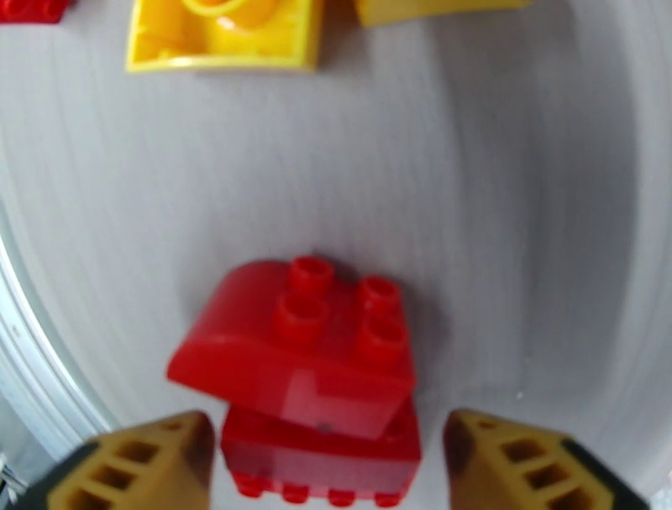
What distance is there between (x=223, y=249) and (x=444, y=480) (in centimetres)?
13.6

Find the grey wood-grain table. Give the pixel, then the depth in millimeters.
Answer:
(521, 210), 76 millimeters

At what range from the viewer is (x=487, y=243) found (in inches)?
3.15

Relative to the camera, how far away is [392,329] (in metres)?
0.067

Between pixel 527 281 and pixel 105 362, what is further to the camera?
pixel 105 362

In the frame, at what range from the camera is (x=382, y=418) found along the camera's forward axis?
63 millimetres

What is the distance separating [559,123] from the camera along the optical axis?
65 millimetres

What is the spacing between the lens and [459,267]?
0.083 m

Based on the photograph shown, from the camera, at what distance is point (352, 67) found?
0.065m

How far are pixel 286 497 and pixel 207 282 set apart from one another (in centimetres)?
7.5

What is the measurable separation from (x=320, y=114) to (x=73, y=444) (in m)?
0.249

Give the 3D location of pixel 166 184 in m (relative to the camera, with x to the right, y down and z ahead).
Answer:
(-0.041, -0.018, 0.078)

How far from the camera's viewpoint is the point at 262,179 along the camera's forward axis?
0.077 metres

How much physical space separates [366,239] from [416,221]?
1.2 centimetres

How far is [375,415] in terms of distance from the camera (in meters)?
0.063

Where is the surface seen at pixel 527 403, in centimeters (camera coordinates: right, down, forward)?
(7.0, 5.3, 10.5)

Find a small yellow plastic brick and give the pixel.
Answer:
(223, 33)

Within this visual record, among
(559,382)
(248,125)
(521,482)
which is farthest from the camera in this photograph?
(559,382)

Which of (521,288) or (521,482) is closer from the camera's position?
(521,482)
